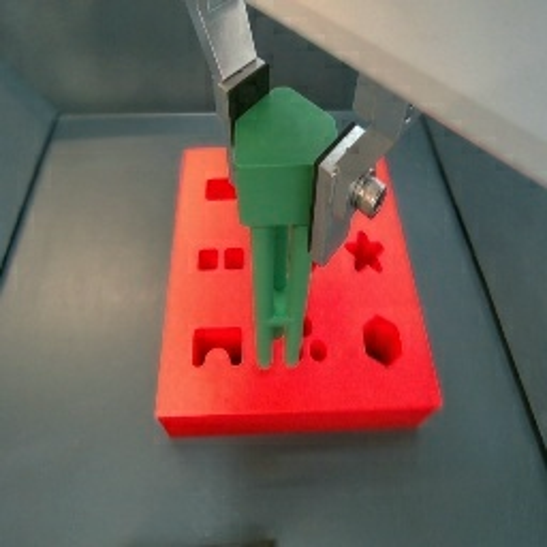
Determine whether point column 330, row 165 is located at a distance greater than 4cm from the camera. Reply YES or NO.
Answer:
YES
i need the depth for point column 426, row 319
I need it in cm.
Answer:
roughly 35.4cm
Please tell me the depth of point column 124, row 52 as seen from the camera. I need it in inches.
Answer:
roughly 16.9in
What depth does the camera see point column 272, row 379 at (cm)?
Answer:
roughly 27.0cm
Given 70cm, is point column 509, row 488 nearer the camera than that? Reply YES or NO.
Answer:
YES
